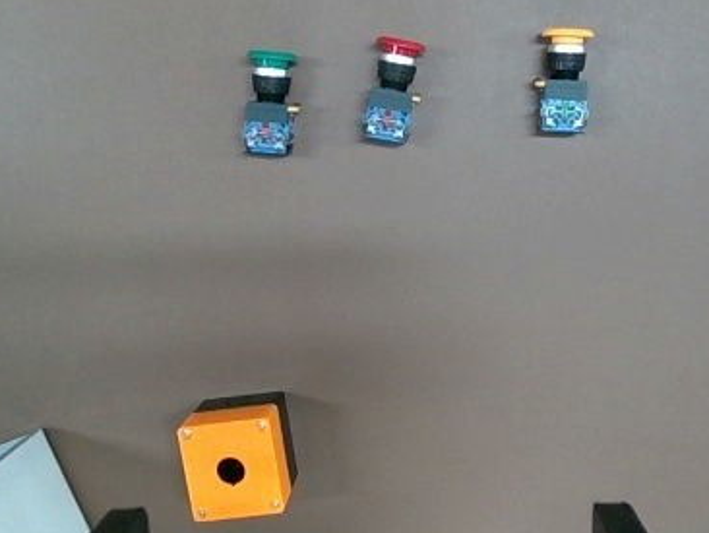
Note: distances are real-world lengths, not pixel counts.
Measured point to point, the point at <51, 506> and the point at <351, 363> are two hundred seventy-one millimetres apart.
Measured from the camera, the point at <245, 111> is six hundred four millimetres away.
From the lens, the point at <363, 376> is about six hundred thirty-two millimetres away.
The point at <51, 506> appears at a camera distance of six hundred thirty-nine millimetres.
